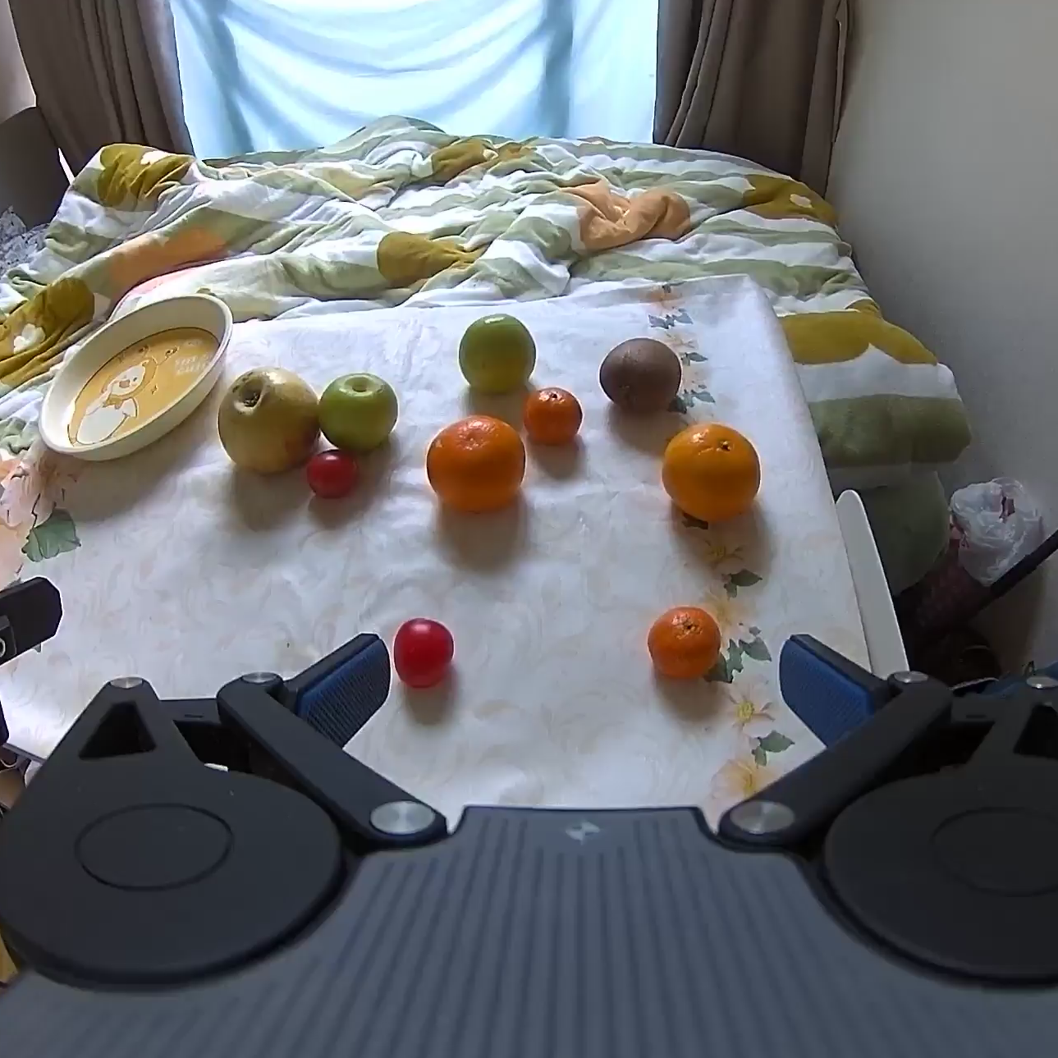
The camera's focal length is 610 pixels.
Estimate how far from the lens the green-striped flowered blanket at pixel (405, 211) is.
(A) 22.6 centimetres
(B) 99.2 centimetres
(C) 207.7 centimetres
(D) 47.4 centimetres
(B)
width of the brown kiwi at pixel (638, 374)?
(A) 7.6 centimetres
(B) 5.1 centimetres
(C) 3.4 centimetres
(B)
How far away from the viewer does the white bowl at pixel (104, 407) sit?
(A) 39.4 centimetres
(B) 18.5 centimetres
(A)
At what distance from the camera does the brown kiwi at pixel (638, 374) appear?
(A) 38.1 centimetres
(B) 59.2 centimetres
(A)
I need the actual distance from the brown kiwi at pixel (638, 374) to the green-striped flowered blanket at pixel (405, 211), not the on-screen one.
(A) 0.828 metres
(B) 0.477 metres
(A)
